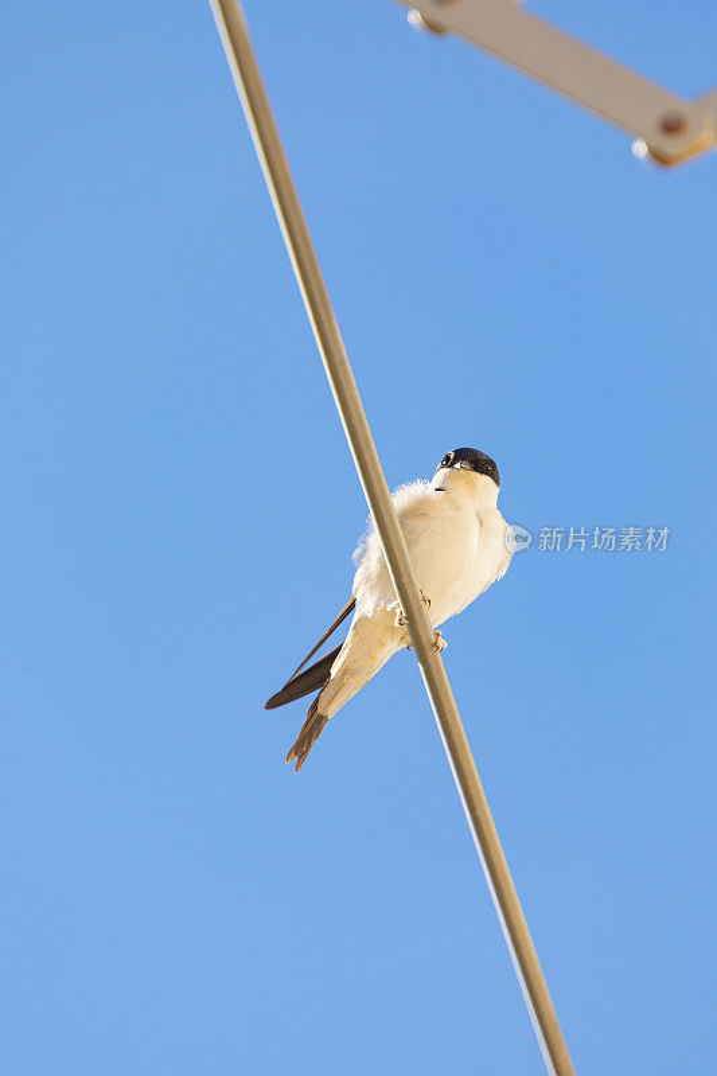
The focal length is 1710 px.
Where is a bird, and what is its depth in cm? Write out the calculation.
Pixel: (440, 572)
Endpoints: (287, 760), (497, 467)
Apparent size = √((497 − 287)² + (760 − 467)²) = 360 px
Physical size ≈ 12.5 cm
Depth = focal length × physical size / apparent size = 1710 × 12.5 / 360 = 59.4 cm
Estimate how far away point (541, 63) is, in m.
0.31
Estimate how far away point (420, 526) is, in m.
0.59
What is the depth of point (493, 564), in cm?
61.0
